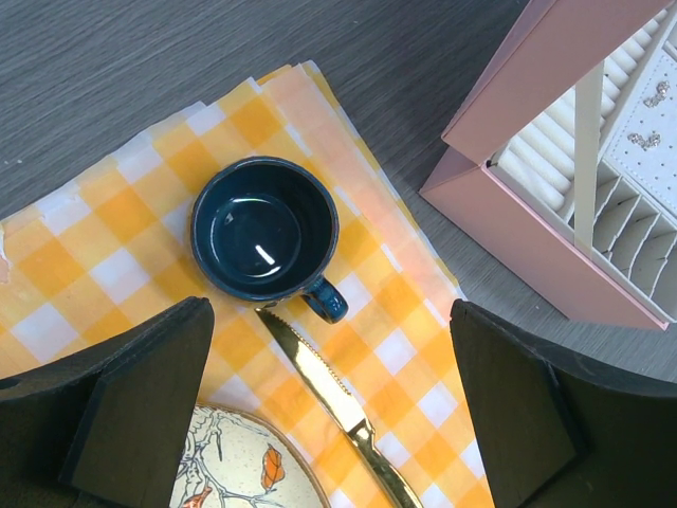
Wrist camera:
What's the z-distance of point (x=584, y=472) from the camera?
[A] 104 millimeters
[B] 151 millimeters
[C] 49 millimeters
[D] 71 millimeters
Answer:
D
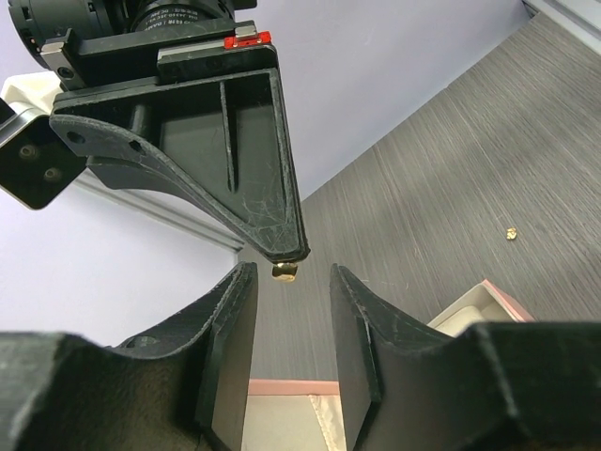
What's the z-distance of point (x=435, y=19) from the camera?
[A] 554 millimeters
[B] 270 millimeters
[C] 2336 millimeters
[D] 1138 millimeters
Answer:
A
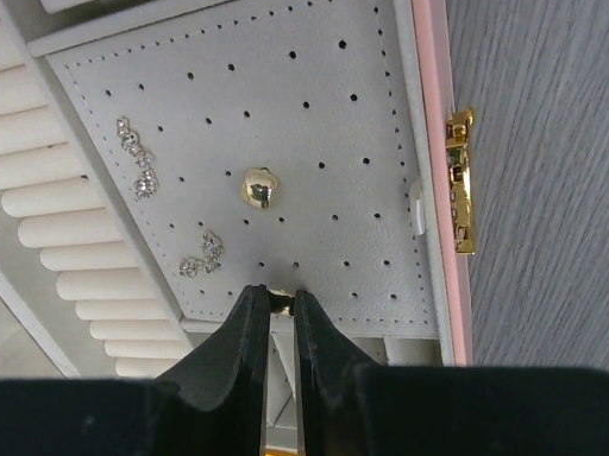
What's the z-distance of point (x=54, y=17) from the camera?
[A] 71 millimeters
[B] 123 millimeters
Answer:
B
